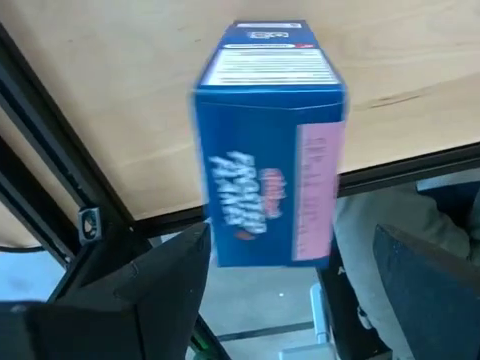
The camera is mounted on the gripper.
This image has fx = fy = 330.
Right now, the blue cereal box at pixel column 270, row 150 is 3.3 centimeters from the gripper tips.
